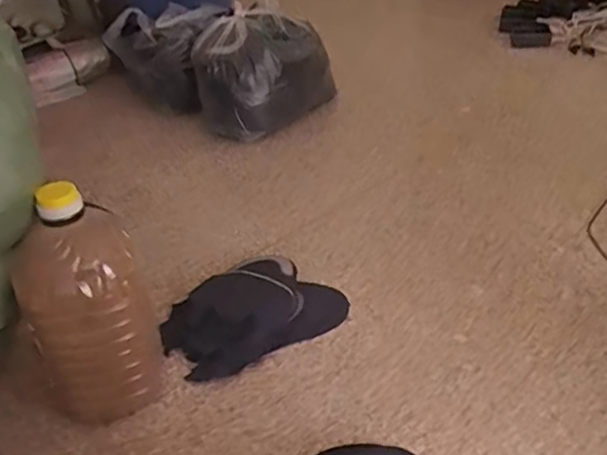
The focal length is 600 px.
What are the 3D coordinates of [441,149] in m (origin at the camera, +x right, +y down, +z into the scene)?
(0.340, -0.193, 1.481)

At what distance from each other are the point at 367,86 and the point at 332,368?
89.5cm

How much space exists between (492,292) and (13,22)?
113.1 centimetres

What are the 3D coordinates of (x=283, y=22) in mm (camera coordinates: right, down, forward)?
(-49, -492, 1443)

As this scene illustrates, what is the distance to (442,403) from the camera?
96.9 cm

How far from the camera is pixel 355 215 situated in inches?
51.29

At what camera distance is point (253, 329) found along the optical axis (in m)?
1.07

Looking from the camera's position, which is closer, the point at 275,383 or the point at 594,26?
the point at 275,383

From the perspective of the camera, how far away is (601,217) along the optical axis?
1244mm

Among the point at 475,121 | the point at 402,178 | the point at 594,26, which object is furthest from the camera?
the point at 594,26

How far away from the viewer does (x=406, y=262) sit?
3.968 feet

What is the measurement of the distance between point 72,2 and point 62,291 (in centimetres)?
91.2

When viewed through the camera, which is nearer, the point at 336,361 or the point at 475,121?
the point at 336,361

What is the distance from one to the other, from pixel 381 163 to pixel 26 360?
2.846ft

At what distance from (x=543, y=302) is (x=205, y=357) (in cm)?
62.6

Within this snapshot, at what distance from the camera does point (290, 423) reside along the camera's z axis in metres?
0.96

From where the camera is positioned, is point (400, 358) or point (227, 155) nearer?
point (400, 358)

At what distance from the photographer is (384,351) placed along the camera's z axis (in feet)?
3.43

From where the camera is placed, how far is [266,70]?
55.87 inches

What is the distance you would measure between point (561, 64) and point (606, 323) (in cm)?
100.9

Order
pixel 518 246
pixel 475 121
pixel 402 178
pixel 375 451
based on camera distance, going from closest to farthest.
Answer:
pixel 375 451 → pixel 518 246 → pixel 402 178 → pixel 475 121

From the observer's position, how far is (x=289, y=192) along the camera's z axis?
134.1 centimetres

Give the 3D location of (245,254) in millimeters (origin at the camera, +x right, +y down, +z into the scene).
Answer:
(-117, 54, 1209)
